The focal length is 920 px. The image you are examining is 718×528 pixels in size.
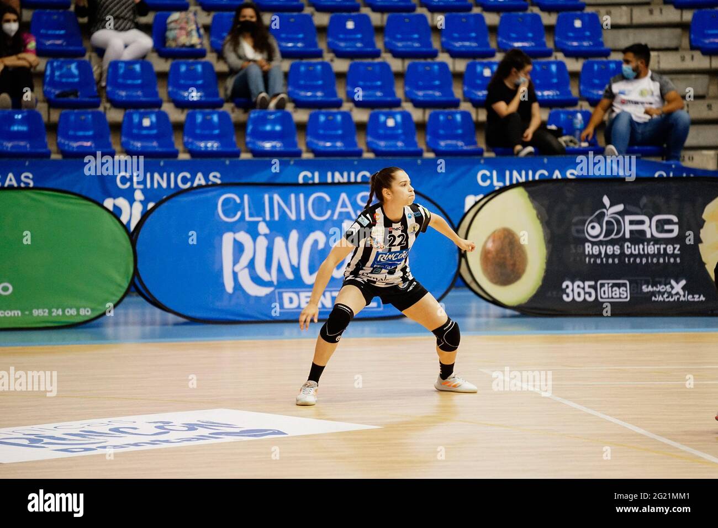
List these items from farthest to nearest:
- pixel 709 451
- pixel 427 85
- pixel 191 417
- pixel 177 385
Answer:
pixel 427 85 → pixel 177 385 → pixel 191 417 → pixel 709 451

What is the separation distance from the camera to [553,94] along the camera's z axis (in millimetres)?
13633

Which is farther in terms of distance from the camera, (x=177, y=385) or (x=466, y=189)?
(x=466, y=189)

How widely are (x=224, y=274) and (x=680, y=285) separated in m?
4.81

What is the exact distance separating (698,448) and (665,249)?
19.1 ft

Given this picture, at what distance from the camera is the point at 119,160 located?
34.3 ft

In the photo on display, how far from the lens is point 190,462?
404cm

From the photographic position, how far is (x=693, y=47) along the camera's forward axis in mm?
14820

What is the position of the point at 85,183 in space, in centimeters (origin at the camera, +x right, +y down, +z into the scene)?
(-312, -92, 1051)

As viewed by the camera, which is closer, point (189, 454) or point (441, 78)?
point (189, 454)

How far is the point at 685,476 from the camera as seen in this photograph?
3.71 metres

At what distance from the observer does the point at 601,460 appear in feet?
13.2

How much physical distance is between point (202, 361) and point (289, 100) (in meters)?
6.73

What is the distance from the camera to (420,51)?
14.0 meters

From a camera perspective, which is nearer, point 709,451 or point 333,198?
point 709,451

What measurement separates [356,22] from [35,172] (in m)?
5.83

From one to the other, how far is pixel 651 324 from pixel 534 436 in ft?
17.3

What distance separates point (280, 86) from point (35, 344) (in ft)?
18.1

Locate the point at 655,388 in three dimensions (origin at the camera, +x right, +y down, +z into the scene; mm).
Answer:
(1903, 800, 5902)

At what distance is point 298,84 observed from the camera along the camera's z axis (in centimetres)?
1312

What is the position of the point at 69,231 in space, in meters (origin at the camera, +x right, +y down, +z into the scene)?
(-2.89, -0.32, 9.19)

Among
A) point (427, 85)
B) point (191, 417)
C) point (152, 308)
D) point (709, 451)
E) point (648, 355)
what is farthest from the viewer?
point (427, 85)

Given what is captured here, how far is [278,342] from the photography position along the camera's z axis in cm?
832
